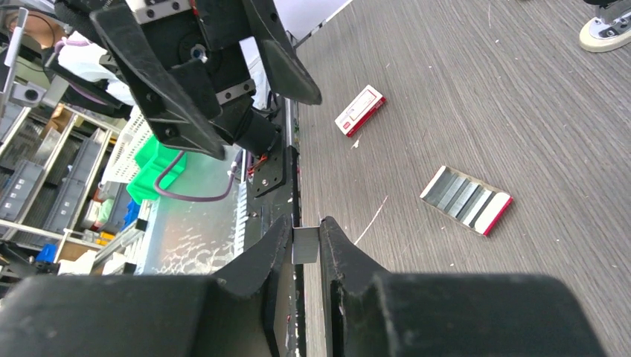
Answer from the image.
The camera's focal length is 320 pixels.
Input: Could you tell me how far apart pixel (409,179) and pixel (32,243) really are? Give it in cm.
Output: 399.9 cm.
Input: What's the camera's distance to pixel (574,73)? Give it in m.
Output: 0.271 m.
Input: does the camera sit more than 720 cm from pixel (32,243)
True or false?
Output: False.
